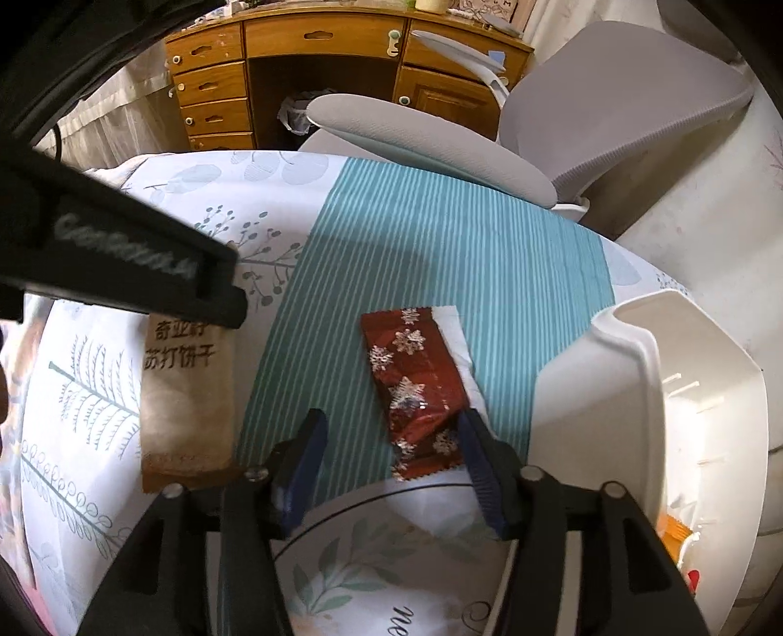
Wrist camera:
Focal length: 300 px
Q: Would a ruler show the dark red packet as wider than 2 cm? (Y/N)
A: Y
